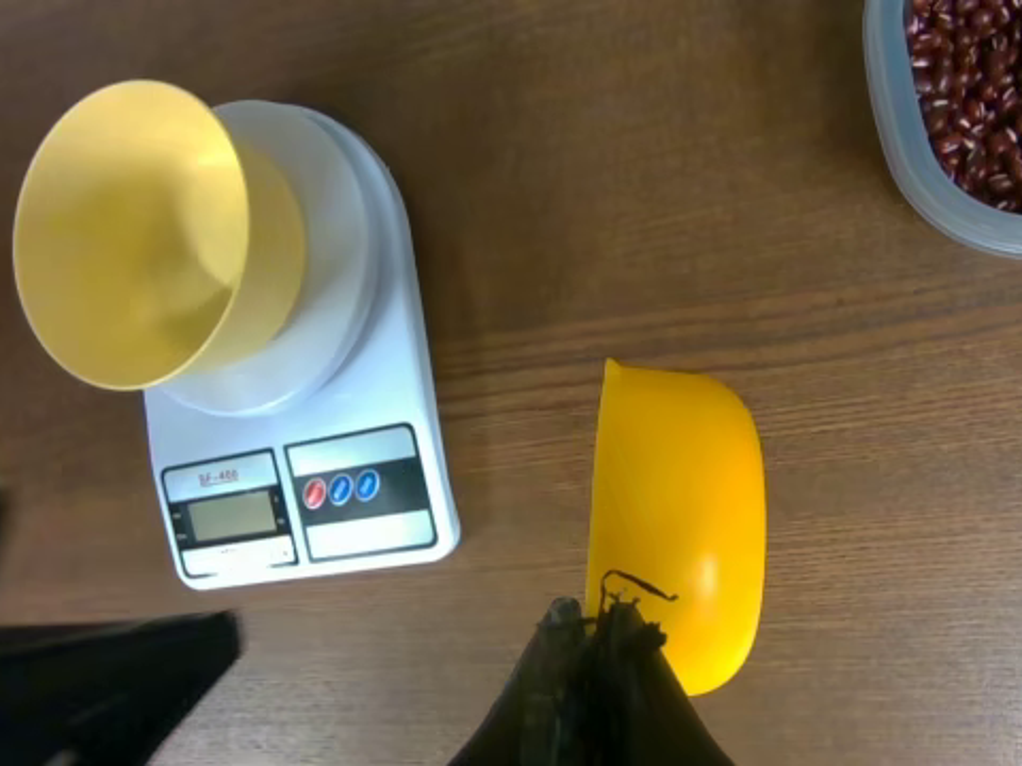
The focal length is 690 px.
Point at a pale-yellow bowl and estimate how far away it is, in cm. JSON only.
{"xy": [160, 226], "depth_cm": 31.3}
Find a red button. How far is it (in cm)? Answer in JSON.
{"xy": [316, 490], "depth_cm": 31.3}
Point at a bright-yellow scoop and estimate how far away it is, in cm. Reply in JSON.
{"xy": [680, 509], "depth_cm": 11.7}
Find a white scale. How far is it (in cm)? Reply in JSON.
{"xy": [297, 450], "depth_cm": 31.4}
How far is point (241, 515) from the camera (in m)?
0.325
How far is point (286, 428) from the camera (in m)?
0.314
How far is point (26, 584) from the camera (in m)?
0.386
